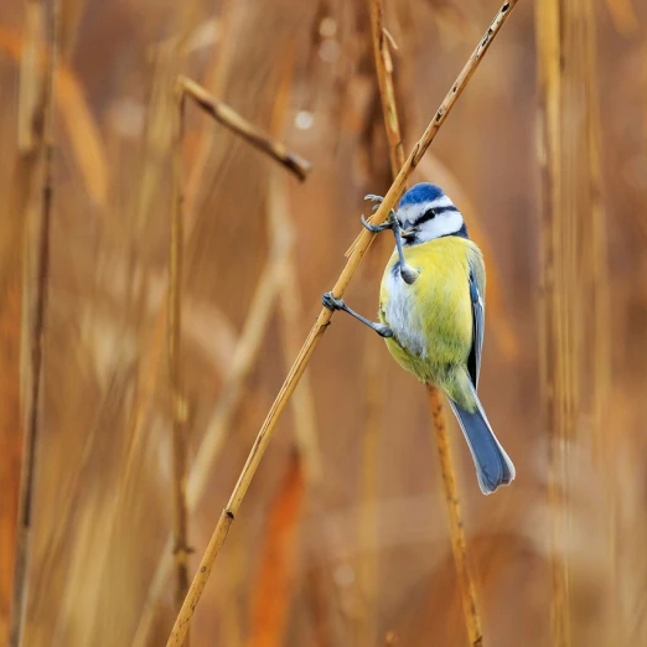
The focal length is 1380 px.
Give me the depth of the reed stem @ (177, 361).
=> About 488mm.
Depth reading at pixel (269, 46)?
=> About 531mm.
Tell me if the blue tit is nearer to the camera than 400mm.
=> No.
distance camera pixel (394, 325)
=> About 531mm.
